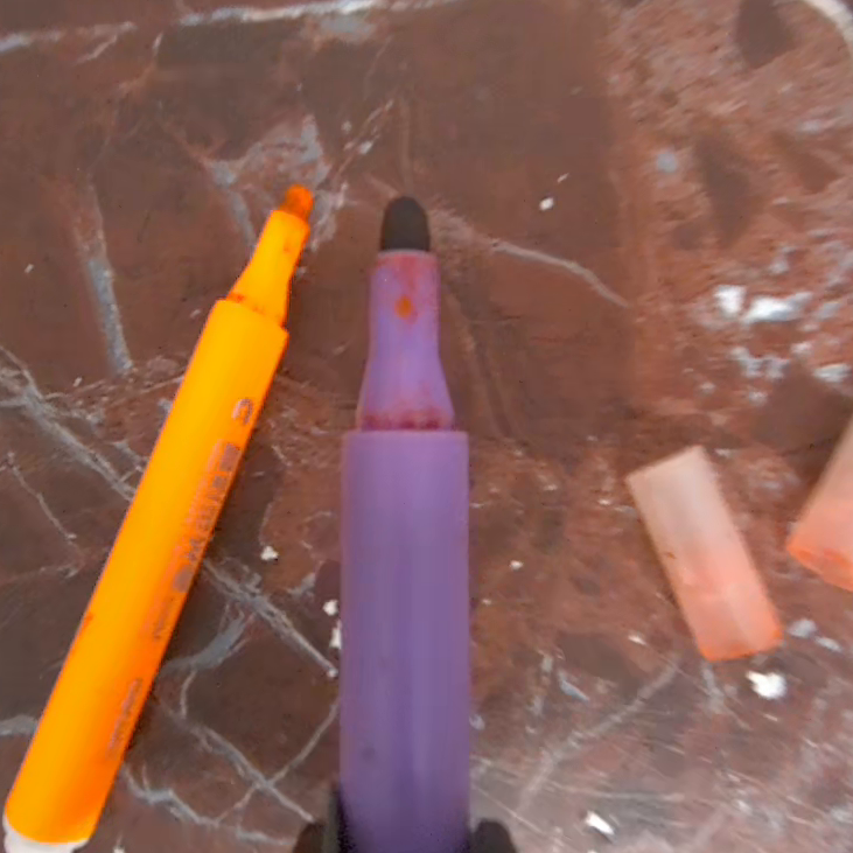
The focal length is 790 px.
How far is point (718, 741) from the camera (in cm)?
15.5
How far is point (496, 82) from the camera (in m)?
0.167
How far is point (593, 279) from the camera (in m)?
0.164
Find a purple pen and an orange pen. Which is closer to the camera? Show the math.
Purple pen: at (403, 574), depth ~ 8.6 cm
Orange pen: at (154, 549), depth ~ 14.0 cm
Depths: 8.6 < 14.0
Answer: purple pen
